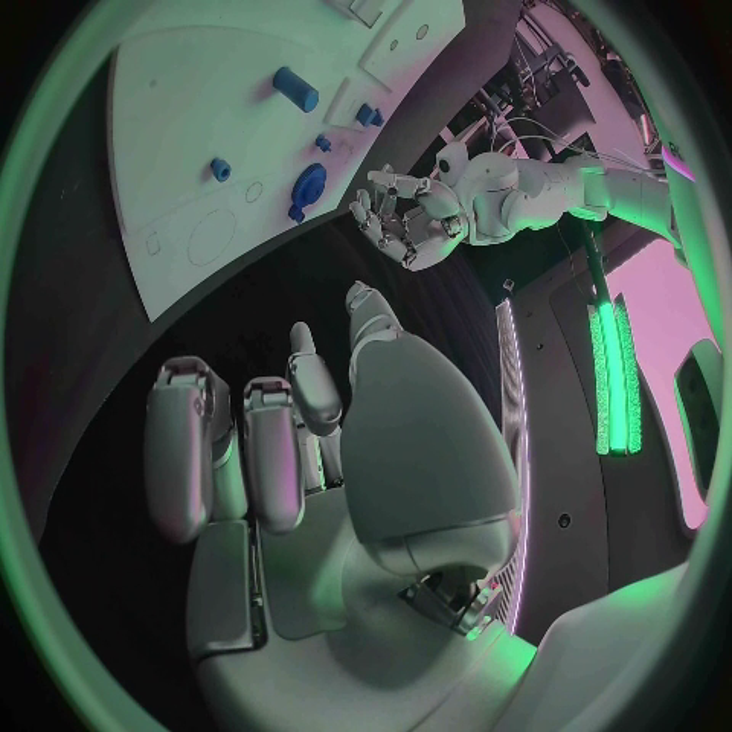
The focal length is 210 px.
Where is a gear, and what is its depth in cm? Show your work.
Position in the image: (305, 186)
Opposite edges: (301, 202), (320, 165)
Apparent size = √((320 − 301)² + (202 − 165)²) = 42 px
Physical size ≈ 5.2 cm
Distance = focal length × physical size / apparent size = 210 × 5.2 / 42 = 26.0 cm
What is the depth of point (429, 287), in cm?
140.1
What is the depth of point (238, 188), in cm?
16.5
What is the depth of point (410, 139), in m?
0.413
